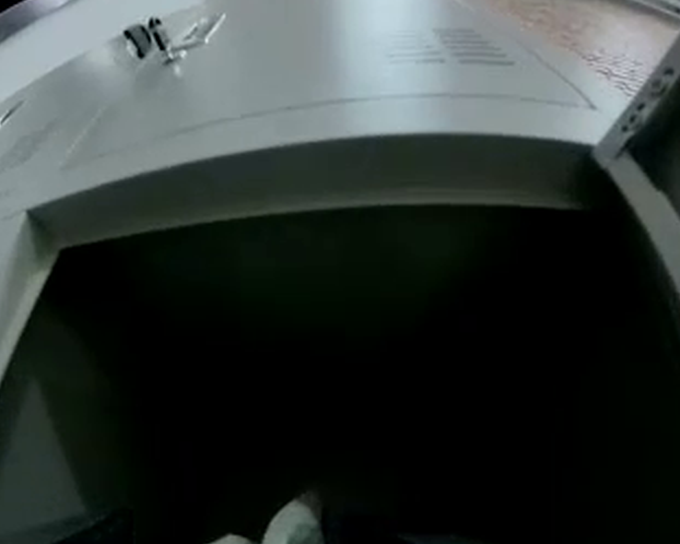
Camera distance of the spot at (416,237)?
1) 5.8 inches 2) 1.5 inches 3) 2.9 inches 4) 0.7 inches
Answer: 1
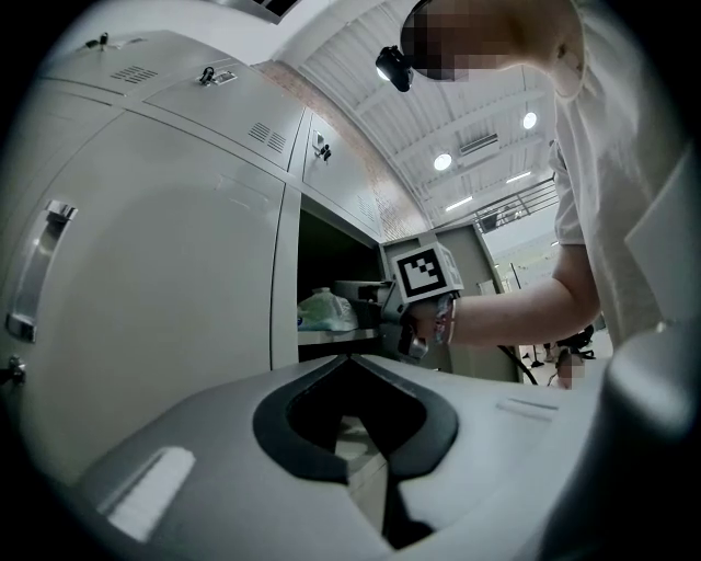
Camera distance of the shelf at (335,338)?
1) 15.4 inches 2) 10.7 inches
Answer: 2
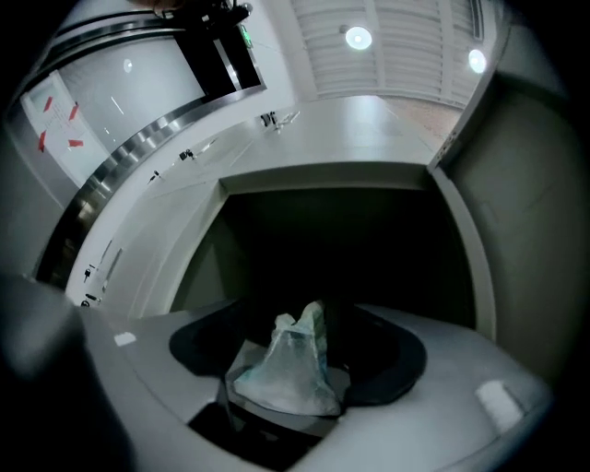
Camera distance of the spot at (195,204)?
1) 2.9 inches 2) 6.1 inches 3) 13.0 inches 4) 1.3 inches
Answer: 2
